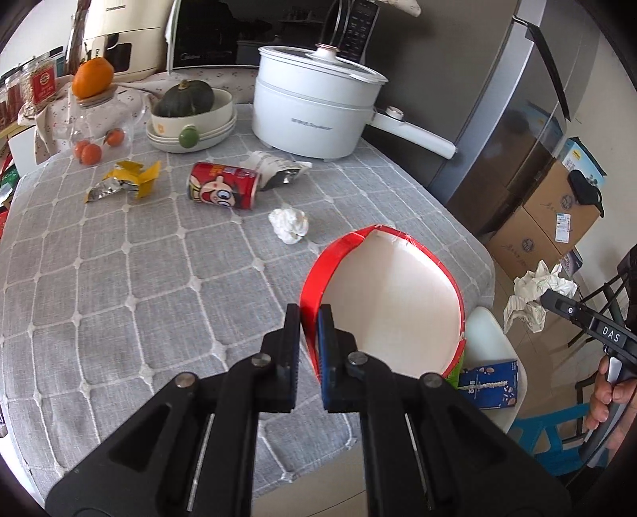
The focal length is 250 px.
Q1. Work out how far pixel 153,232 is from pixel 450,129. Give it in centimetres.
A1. 65.2cm.

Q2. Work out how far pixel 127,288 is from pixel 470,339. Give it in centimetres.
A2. 57.1cm.

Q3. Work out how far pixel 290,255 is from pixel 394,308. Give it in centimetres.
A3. 14.7cm.

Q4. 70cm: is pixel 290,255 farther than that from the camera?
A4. No.

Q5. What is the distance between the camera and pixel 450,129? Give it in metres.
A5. 0.482m.

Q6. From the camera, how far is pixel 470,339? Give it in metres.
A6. 0.398m.

